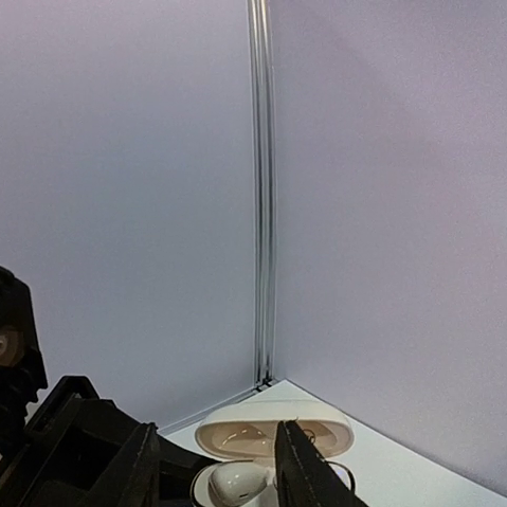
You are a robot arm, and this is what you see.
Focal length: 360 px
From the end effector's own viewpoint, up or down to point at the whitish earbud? Down
